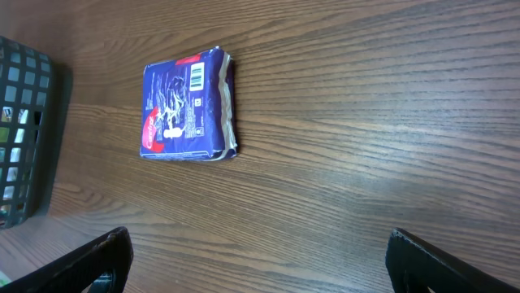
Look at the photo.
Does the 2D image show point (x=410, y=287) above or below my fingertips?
below
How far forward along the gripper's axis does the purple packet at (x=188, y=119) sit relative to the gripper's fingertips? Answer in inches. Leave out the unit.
8.6
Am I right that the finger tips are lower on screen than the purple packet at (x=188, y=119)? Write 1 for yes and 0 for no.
1
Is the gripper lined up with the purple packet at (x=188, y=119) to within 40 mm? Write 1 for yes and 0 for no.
0
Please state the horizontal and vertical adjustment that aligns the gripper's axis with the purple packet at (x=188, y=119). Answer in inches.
3.2 left; 1.1 down
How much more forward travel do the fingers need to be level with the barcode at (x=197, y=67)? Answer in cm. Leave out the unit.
24.4
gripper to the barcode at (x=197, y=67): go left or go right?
left
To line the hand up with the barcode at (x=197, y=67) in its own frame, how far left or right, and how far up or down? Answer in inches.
2.8 left; 1.0 up
